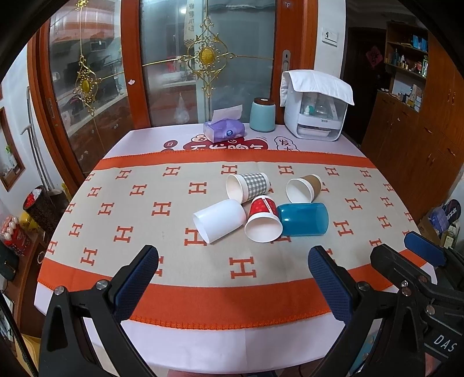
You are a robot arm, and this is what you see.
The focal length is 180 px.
If a sideways scanning beam hits the white plastic cup located at (215, 221) after the blue plastic cup located at (300, 219), is it travelling toward the left or right?
left
If the arm slides the white plastic cup located at (215, 221) to the right in the image, does that move it away from or toward the blue plastic cup located at (300, 219)?
toward
